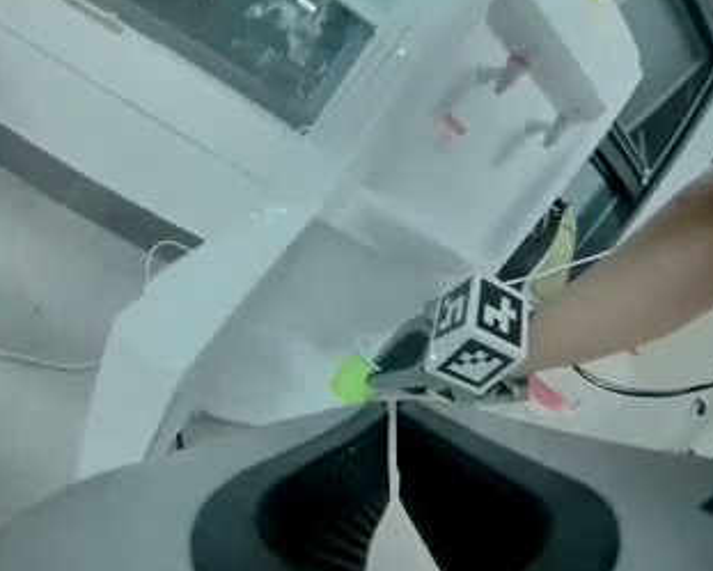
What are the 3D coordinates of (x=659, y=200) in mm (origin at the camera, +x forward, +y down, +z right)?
(1176, -343, 1330)

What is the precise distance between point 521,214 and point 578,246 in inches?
49.65

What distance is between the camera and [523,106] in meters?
0.385

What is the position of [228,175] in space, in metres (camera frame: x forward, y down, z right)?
(0.657, -0.216, -0.261)

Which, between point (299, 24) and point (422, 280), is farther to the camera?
point (299, 24)

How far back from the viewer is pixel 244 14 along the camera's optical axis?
764 millimetres

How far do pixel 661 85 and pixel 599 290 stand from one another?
1.809 metres

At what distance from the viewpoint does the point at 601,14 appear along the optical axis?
12.22 inches

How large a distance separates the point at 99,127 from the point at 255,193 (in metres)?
0.340

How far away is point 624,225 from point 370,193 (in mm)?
1488

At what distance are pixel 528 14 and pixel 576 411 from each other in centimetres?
115.6

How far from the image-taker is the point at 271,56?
83.3 cm

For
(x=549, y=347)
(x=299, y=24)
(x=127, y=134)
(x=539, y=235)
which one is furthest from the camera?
(x=539, y=235)

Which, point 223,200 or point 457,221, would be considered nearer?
point 457,221

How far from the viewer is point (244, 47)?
802 millimetres

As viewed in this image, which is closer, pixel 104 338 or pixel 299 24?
pixel 104 338

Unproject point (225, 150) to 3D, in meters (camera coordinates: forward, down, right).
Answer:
(0.638, -0.263, -0.264)

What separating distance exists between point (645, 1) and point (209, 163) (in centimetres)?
184.8

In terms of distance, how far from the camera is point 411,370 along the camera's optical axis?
36.0 centimetres

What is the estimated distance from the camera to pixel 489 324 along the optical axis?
0.880 ft

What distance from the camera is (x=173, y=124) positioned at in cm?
58.9

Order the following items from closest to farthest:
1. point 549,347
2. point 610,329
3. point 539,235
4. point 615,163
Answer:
point 610,329 < point 549,347 < point 539,235 < point 615,163

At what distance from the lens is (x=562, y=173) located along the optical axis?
1.503ft
